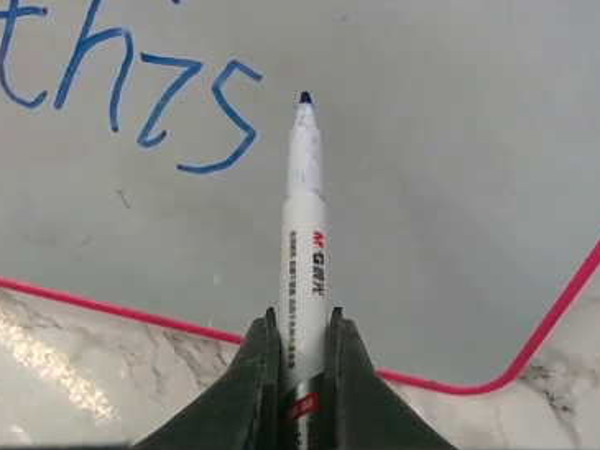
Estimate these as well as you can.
[request] What's the straight distance from the spot at (x=512, y=184) over to the white marker seen at (x=304, y=222), in millimeters? No need to be exact. Digits only.
[reply] 110
[request] In terms of distance from the camera, does the white marker seen at (x=304, y=222) exceed the spot at (x=581, y=263)?
[reply] no
[request] What's the range from the camera to the spot at (x=276, y=145), in millimeters? No need to be exact. Digits only.
[reply] 237
